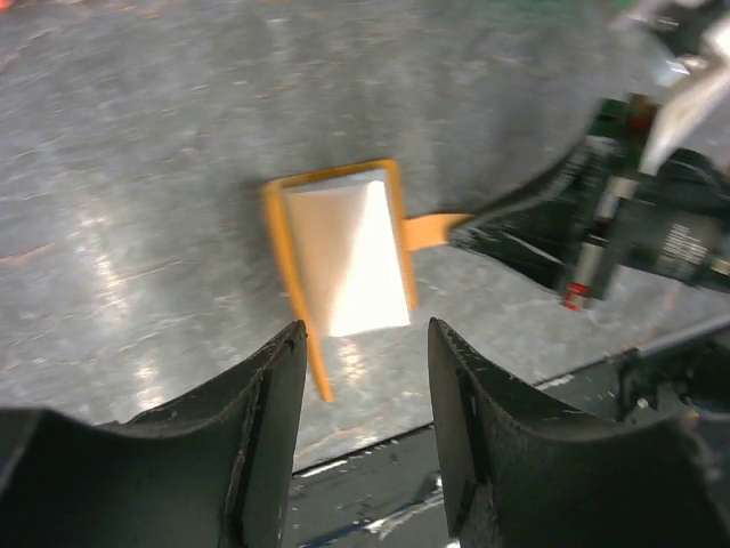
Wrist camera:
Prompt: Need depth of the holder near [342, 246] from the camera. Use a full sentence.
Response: The holder near [342, 246] is at a depth of 25.6 cm.

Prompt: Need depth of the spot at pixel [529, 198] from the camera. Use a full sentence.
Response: In camera coordinates, the spot at pixel [529, 198] has a depth of 24.9 cm.

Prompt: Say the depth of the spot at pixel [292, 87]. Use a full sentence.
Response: Along the camera's viewing axis, the spot at pixel [292, 87] is 25.7 cm out.

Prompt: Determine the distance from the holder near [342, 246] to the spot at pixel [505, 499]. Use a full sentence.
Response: Measured in 3D, the distance from the holder near [342, 246] to the spot at pixel [505, 499] is 20.1 cm.

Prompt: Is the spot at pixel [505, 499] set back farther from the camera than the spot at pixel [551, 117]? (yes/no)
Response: No.

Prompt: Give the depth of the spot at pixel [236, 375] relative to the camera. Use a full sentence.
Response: The spot at pixel [236, 375] sits 9.7 cm from the camera.

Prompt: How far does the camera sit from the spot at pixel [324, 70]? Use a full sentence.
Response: Judging by eye, the spot at pixel [324, 70] is 26.2 cm from the camera.

